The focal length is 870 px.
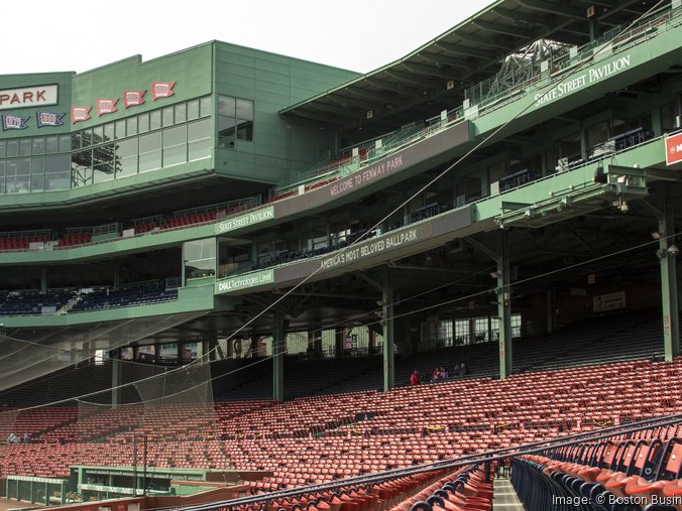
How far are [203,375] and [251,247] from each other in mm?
15347

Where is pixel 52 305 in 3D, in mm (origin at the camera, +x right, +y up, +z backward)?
(-16707, -2928, -49774)

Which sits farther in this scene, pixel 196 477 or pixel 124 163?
pixel 124 163

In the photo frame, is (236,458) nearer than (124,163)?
Yes

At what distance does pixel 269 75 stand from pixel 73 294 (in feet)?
59.2

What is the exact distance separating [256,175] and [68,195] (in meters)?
11.9

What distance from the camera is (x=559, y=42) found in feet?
115

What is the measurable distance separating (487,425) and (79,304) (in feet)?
101

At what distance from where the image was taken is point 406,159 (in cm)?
3358

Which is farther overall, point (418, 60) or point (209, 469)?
point (418, 60)

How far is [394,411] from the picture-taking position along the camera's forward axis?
3205 centimetres

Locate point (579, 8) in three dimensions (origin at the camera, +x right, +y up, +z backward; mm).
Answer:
(8712, 9042, -32346)

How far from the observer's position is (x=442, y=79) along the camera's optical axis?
40.1m

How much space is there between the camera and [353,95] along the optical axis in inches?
1673

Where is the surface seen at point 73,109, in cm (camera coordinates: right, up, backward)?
(-1545, 845, -4956)

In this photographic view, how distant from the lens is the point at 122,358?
186ft

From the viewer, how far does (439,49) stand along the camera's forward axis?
36.7 meters

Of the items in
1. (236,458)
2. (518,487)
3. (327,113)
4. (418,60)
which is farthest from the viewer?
(327,113)

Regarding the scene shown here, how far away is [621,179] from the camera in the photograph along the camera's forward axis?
2384cm

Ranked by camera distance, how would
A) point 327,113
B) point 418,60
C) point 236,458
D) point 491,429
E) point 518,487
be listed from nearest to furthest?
point 518,487, point 491,429, point 236,458, point 418,60, point 327,113

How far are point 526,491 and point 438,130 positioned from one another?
23.4 meters

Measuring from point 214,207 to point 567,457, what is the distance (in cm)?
3680

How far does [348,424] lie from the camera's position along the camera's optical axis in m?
33.2
